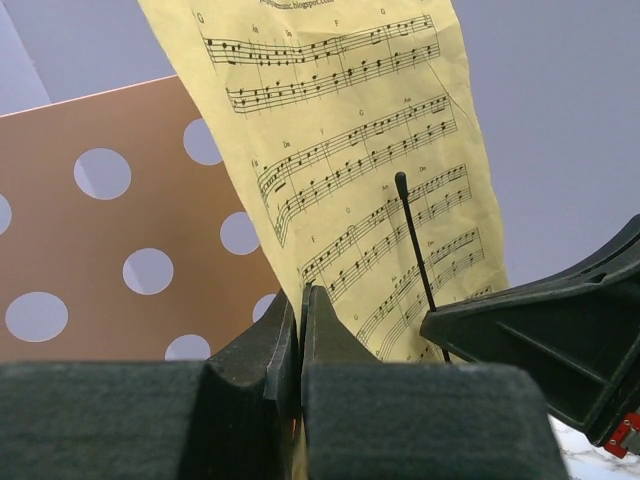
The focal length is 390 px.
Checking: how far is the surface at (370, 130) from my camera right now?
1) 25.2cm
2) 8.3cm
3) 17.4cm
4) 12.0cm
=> 3
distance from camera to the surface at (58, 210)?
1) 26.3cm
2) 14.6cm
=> 2
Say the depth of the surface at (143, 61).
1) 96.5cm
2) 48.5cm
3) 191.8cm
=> 2
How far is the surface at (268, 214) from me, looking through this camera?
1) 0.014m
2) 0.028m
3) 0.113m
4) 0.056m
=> 3
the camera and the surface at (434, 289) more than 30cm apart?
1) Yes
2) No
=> 2
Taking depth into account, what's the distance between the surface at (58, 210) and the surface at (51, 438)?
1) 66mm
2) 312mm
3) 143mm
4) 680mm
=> 3
